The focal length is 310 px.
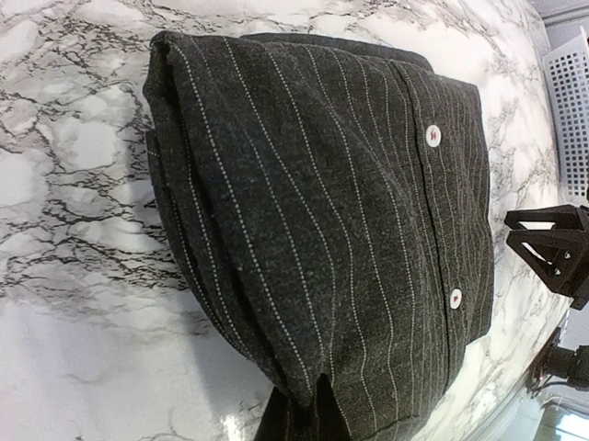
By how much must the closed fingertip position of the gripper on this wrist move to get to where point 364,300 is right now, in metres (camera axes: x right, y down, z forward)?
(0.026, -0.022, 0.033)

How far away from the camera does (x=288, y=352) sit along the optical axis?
0.10 metres

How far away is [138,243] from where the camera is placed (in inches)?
4.87

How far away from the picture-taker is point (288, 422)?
0.226ft

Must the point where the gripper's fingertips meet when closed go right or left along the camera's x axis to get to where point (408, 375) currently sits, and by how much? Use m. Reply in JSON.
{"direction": "right", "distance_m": 0.057}

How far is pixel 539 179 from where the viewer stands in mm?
361

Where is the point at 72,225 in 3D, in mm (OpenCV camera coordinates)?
(-97, 0, 108)

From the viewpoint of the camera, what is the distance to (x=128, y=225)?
0.12 metres

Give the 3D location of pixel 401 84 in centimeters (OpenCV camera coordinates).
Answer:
(5.7, -7.9, 15.5)

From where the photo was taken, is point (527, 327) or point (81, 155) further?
point (527, 327)

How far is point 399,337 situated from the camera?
5.42 inches

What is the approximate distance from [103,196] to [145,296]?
0.05m

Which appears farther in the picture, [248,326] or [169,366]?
[169,366]

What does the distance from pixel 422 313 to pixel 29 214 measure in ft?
0.62

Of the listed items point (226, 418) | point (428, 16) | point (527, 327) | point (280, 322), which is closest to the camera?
point (280, 322)

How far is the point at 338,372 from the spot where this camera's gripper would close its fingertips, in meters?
0.04

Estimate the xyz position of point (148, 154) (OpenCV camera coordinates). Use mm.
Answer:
(-62, -29, 114)

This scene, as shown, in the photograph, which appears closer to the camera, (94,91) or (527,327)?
(94,91)

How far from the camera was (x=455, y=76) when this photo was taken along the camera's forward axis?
23.6 centimetres

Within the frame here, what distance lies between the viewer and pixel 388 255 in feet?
0.43

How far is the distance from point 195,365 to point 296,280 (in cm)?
8.0

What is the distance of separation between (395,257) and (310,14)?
0.15m

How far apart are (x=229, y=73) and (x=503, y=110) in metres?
0.33

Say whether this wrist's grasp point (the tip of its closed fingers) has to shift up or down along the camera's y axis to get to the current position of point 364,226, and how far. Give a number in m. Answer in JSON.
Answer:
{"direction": "up", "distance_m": 0.053}

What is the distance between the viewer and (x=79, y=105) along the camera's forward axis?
4.15 inches

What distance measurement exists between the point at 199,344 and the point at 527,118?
1.535 ft

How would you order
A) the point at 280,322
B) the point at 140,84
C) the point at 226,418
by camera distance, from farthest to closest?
1. the point at 226,418
2. the point at 140,84
3. the point at 280,322
